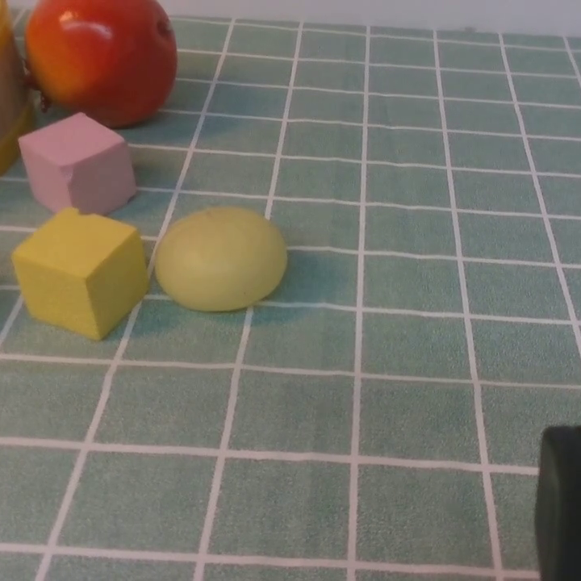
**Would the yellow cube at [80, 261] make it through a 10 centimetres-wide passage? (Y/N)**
Y

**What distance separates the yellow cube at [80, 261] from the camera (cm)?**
28.6

